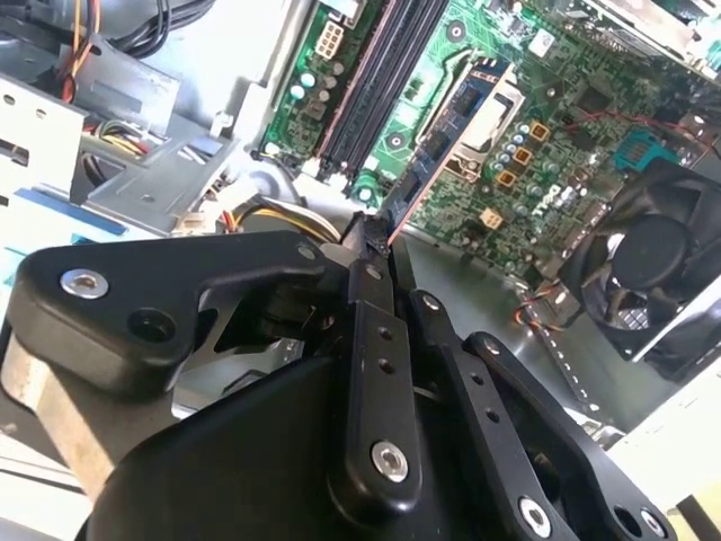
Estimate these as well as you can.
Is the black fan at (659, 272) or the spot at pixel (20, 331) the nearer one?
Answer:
the spot at pixel (20, 331)
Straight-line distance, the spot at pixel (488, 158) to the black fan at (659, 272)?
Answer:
13.2 cm
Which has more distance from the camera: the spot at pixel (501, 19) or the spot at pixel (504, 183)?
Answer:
the spot at pixel (504, 183)
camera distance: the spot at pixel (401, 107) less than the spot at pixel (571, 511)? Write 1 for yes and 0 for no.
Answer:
0
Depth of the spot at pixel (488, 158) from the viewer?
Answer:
31.2 cm
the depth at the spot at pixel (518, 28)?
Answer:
27.2 cm
